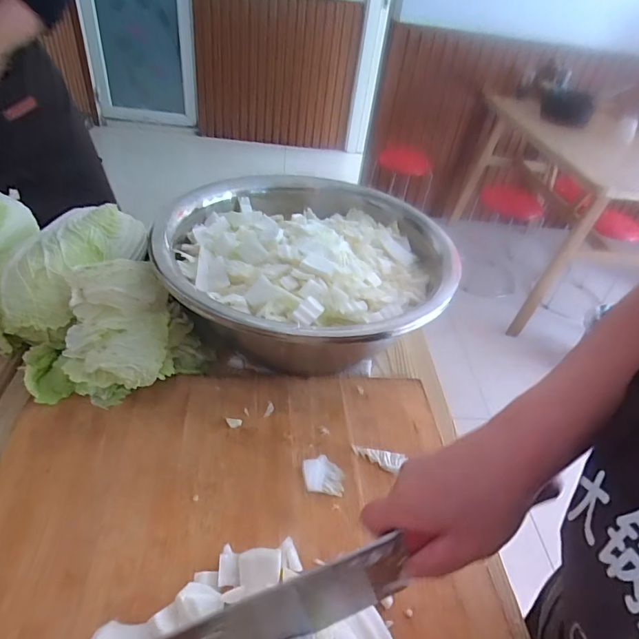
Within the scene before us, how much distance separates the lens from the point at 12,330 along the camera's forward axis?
1.761ft

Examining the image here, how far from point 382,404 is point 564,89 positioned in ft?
4.074

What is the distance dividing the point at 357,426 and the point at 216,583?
0.236 meters

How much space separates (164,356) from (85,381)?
3.59 inches

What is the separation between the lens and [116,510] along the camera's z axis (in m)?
0.440

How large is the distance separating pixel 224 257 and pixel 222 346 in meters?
0.128

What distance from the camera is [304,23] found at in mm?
1727

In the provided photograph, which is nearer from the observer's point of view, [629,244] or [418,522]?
[418,522]

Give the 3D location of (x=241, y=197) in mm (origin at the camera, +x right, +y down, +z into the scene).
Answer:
(-130, -202, 728)

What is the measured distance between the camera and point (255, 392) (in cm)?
57.2

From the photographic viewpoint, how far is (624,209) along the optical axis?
1.554 meters

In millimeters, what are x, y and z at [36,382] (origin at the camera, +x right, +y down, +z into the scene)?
(-336, 75, 518)

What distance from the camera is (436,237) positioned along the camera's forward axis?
63.8 cm

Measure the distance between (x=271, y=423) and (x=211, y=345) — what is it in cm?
15.3

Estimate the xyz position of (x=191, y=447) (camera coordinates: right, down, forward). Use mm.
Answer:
(-146, 147, 500)

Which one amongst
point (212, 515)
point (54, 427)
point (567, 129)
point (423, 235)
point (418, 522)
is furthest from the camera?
point (567, 129)

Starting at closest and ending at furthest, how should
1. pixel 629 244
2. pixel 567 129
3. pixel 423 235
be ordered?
1. pixel 423 235
2. pixel 567 129
3. pixel 629 244

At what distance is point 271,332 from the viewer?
0.464 metres

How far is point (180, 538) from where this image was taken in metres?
0.427

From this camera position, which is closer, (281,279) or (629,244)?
(281,279)

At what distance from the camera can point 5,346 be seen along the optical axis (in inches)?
22.39

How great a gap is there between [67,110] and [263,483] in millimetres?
861

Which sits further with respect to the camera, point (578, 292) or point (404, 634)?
point (578, 292)
